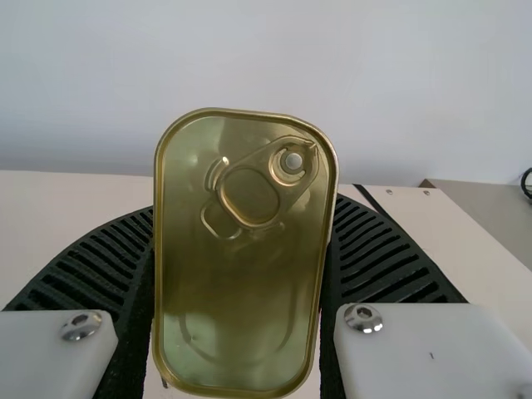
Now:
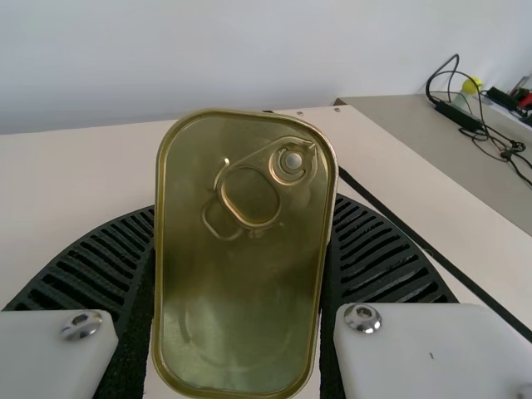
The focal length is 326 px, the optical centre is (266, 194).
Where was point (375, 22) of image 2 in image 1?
[480, 111]
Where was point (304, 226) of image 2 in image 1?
moved
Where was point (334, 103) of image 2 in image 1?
[421, 184]
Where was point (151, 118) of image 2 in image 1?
hidden
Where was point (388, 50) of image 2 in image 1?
[488, 139]
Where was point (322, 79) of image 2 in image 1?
[414, 159]
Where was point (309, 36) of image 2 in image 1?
[411, 118]
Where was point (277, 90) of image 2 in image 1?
[368, 164]
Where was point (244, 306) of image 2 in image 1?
moved
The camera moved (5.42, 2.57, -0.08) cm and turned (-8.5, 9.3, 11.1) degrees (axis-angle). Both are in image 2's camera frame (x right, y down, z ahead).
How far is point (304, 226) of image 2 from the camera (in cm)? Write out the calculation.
Match in image 1: it moved, so can't triangulate
Depth ≈ 9.9 cm
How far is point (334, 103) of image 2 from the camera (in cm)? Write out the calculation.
Match in image 1: (421, 184)
Lens distortion: small
With the camera's turn undone = (421, 184) rotated by (8.5, -9.3, -11.1) degrees = (354, 114)
Parallax in x = 354 - 334 = 20 px
Pixels from centre = 354 - 266 = 88 px
Depth = (focal length × move right - pixels from centre × move ahead) / parallax = (326 × 5.42 - 88 × (-0.08)) / 20 = (1766.92 - (-7.04)) / 20 = 1773.96 / 20 = 88.7 cm
